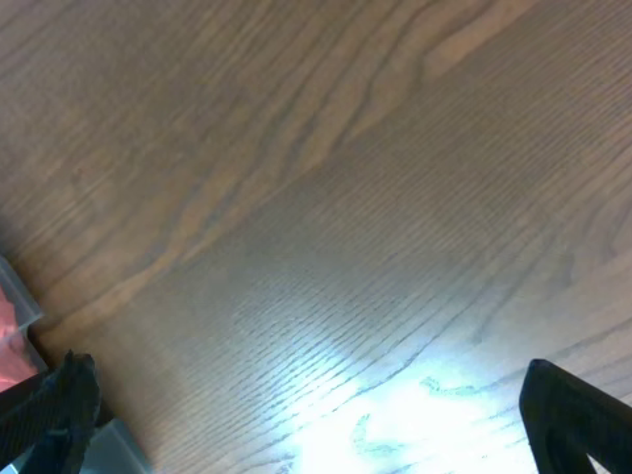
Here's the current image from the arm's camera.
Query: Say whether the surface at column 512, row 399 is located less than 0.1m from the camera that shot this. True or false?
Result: False
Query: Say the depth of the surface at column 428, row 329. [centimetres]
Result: Around 32.6cm
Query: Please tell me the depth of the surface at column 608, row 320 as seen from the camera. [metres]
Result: Around 0.318m
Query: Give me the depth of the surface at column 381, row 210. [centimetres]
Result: Around 31.4cm
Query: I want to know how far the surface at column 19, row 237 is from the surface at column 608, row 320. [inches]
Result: Around 18.0in
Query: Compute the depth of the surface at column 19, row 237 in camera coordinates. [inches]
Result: Around 13.1in
